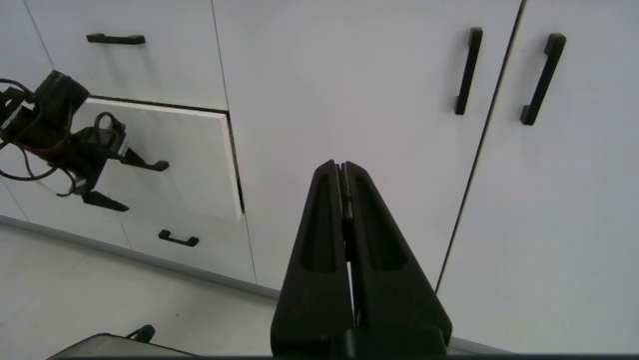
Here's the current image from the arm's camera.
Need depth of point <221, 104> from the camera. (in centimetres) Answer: 55.5 centimetres.
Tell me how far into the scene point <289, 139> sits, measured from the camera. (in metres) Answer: 0.551 metres.
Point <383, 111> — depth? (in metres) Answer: 0.478 metres.
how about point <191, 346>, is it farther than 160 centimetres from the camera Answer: No.
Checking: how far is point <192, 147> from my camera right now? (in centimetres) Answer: 62.5 centimetres.
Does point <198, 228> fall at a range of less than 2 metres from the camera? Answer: Yes.
